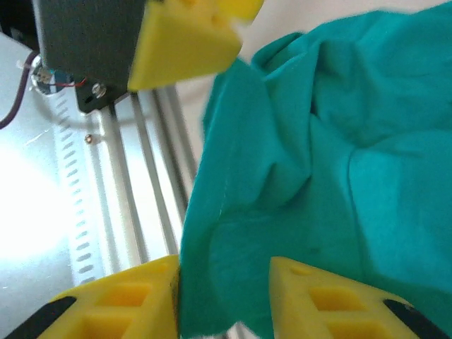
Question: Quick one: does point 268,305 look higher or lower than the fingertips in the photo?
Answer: lower

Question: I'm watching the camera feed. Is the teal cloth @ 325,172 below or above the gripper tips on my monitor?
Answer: above

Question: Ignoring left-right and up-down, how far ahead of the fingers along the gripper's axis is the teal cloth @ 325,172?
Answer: 4.9 cm

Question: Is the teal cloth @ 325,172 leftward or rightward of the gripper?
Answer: right

